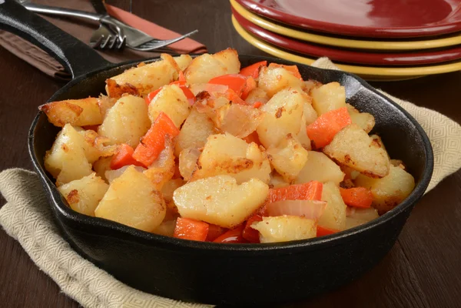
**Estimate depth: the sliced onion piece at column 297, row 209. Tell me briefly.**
444 mm from the camera.

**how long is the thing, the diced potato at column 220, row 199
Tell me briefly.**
Roughly 48 mm.

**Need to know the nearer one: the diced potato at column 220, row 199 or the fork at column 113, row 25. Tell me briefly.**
Closer: the diced potato

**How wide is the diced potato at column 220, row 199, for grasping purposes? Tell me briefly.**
Probably around 27 mm.

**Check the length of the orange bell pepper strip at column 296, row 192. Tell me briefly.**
My estimate is 30 mm.

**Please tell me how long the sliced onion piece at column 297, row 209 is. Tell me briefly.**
Around 30 mm, longest side.

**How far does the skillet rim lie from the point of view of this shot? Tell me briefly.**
Looks like 406 mm.

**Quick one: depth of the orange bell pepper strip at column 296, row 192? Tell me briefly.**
460 mm.

